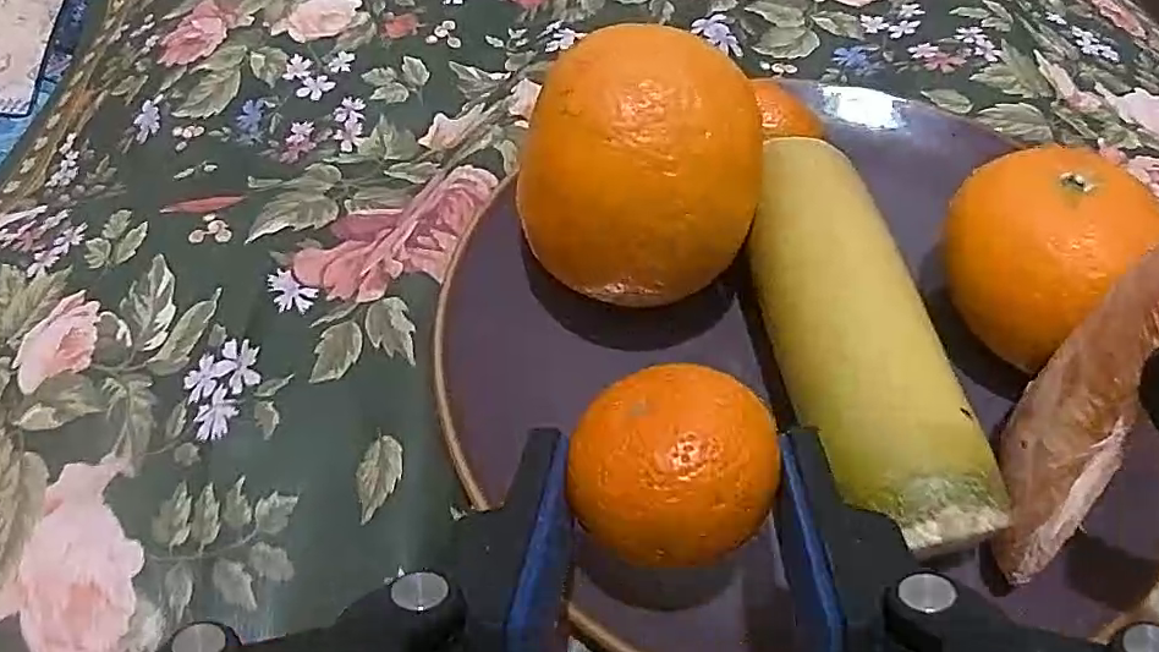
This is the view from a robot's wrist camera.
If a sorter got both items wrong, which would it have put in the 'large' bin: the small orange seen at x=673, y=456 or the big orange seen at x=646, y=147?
the small orange
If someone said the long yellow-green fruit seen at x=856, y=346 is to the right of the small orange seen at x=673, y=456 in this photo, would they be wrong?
no
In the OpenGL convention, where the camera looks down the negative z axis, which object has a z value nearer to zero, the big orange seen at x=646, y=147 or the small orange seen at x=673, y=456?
the small orange
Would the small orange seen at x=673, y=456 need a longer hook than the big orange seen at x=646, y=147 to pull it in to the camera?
no
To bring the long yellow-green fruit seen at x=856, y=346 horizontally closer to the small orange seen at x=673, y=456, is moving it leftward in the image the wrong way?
no
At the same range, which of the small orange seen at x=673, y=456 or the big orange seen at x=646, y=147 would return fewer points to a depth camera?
the small orange
